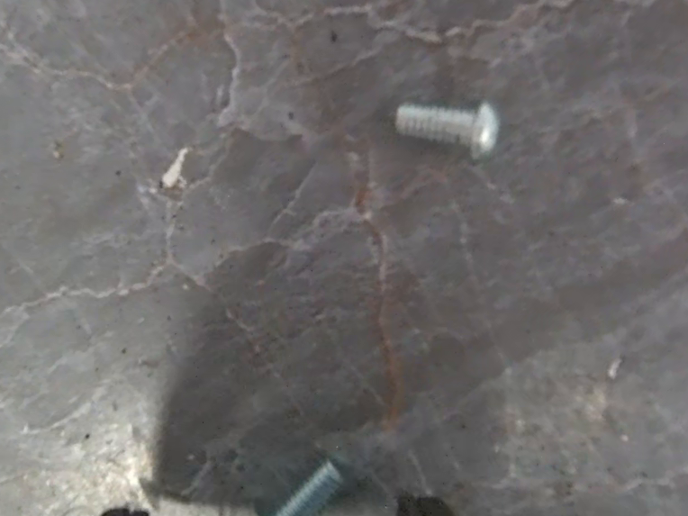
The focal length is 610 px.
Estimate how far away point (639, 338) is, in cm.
9.3
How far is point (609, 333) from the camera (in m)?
0.093
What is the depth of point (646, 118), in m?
0.087
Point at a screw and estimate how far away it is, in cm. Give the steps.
Position in the image: (439, 123)
Edge pixels: (400, 132), (498, 130)
Apparent span = √((498 − 400)² + (132 − 130)²) = 98 px
True span ≈ 1.3 cm
Depth = focal length × true span / apparent span = 610 × 1.3 / 98 = 8.1 cm
